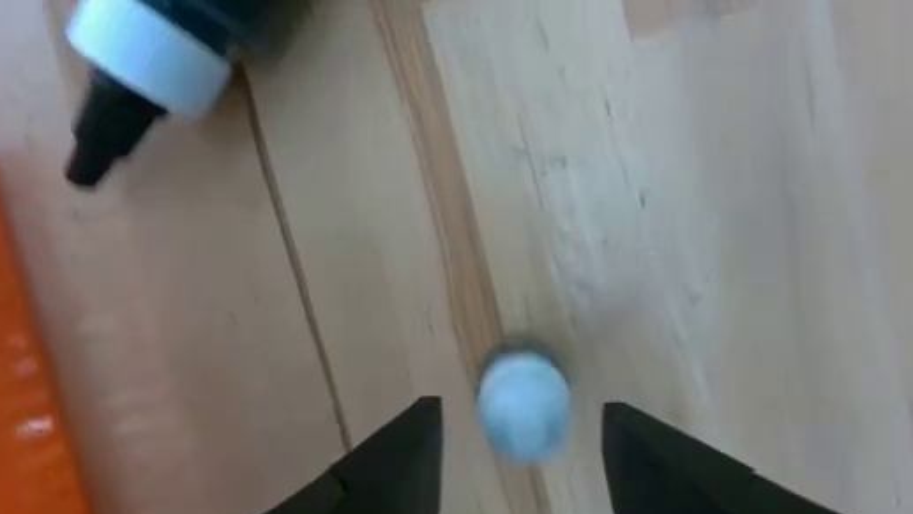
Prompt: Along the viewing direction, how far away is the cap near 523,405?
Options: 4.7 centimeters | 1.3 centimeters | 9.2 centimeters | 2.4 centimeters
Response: 9.2 centimeters

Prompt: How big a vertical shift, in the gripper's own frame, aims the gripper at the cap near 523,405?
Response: 1.2 centimeters up

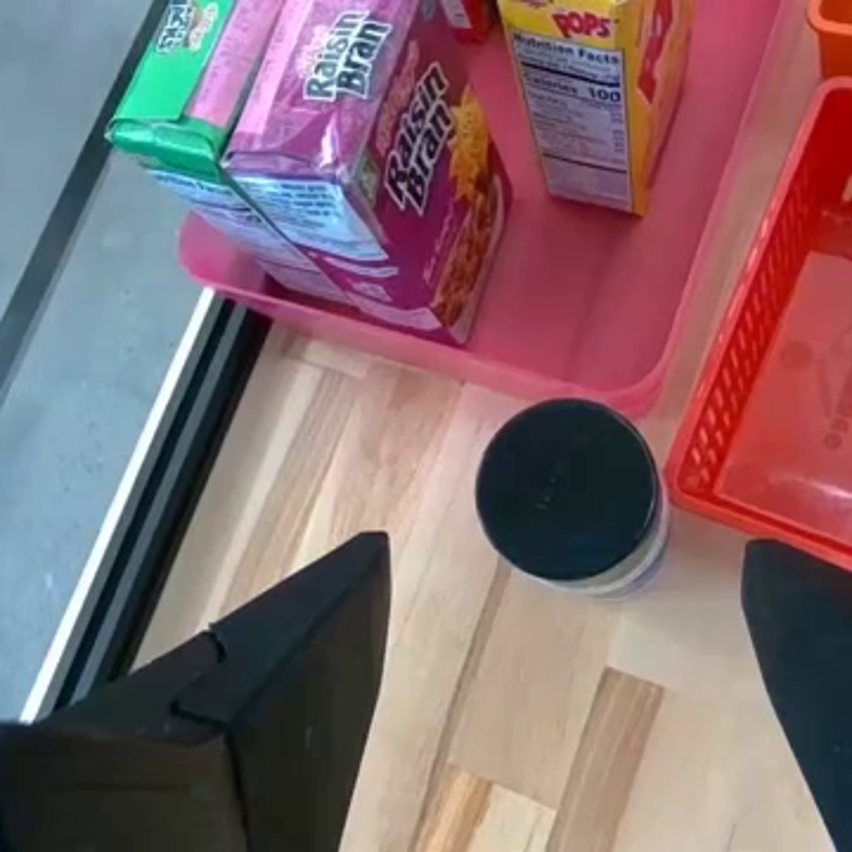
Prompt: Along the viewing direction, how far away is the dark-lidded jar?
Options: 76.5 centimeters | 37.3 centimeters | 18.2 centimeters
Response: 18.2 centimeters

